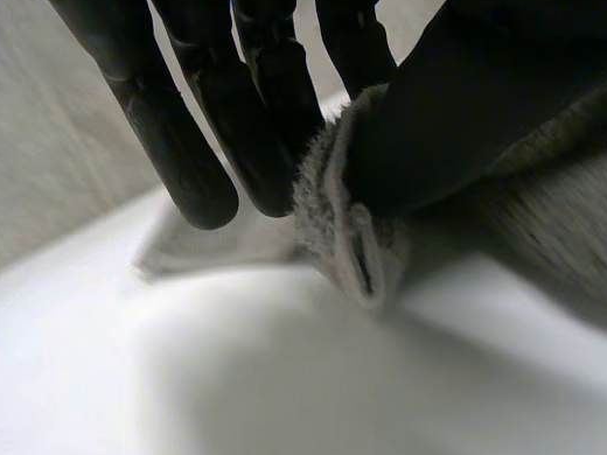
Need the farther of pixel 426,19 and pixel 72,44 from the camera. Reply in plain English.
Pixel 426,19 sits farther back.

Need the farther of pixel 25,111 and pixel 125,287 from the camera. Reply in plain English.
Pixel 25,111 sits farther back.

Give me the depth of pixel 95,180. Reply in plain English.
Roughly 0.588m from the viewpoint.

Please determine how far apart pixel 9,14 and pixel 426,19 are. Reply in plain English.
Close to 0.679m.

